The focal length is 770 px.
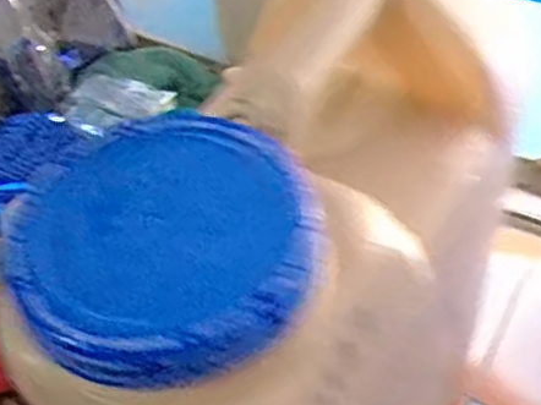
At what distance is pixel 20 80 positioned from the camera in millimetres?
963

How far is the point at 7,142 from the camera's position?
94.5 cm

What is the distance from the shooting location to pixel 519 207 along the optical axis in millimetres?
865

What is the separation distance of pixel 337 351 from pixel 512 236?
56.0 cm

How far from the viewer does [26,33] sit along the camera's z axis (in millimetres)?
942

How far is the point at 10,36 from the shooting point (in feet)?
3.122

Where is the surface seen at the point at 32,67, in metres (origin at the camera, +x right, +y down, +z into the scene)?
(-0.287, -0.162, 0.960)

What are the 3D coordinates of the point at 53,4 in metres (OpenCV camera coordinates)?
(-0.274, -0.250, 1.008)

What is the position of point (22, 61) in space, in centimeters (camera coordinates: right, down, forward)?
(-29.8, -16.9, 95.8)

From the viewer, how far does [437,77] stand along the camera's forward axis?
0.449 metres

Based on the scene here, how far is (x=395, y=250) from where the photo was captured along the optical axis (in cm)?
35.1

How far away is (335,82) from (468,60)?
0.076 metres

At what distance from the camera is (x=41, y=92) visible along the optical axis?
3.208 feet

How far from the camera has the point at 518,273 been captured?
781 millimetres
